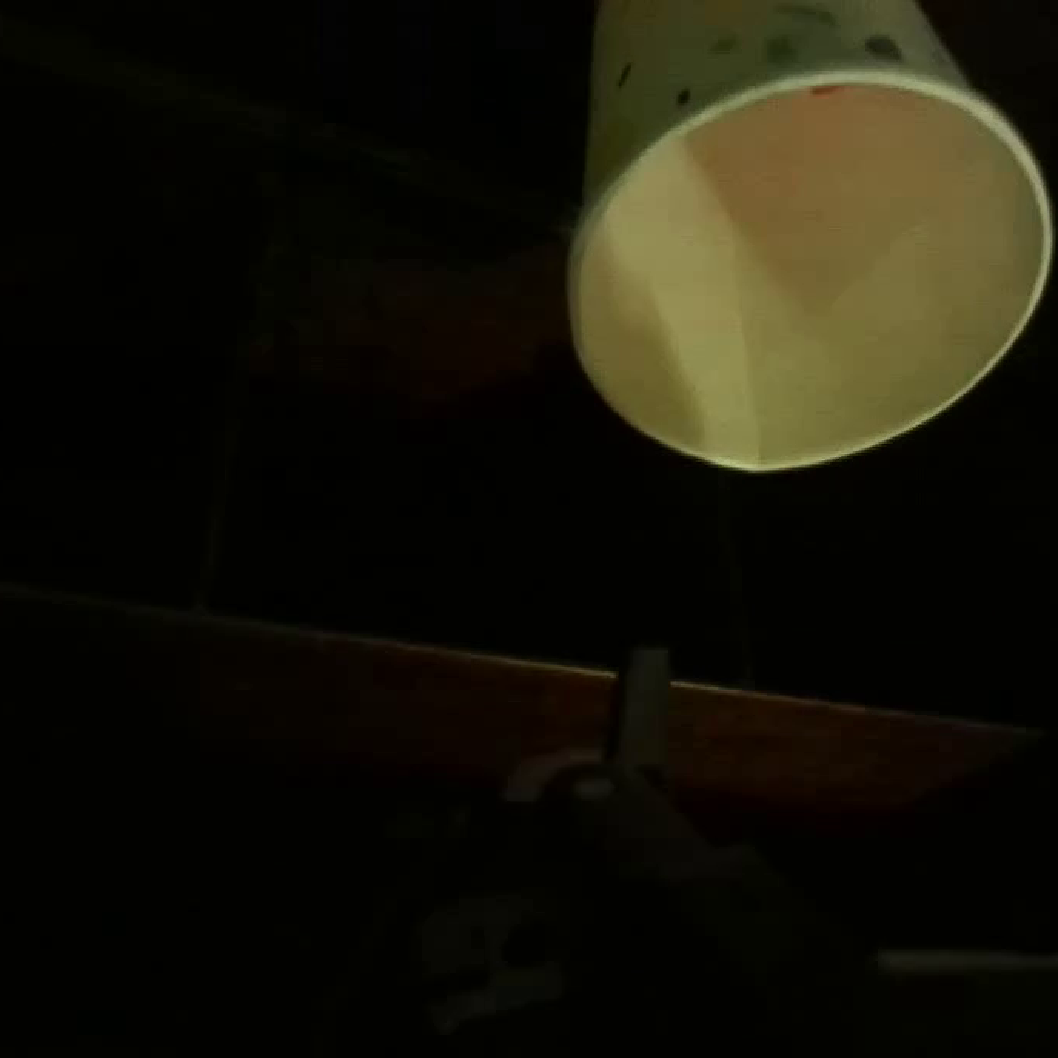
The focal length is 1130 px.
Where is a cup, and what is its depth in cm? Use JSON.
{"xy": [807, 270], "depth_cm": 23.4}
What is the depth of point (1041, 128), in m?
0.305
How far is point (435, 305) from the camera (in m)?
0.317
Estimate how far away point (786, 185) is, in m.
0.232
